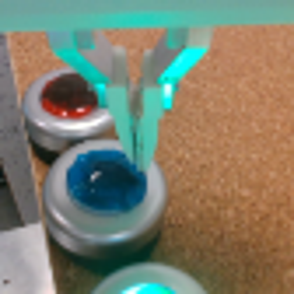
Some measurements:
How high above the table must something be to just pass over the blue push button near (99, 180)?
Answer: Around 0.043 metres.
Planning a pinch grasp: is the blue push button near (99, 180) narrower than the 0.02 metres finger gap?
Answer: No.
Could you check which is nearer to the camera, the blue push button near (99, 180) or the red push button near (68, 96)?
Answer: The blue push button.
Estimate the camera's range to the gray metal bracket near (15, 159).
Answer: Around 1.137 metres.
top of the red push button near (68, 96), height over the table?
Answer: Around 0.044 metres.
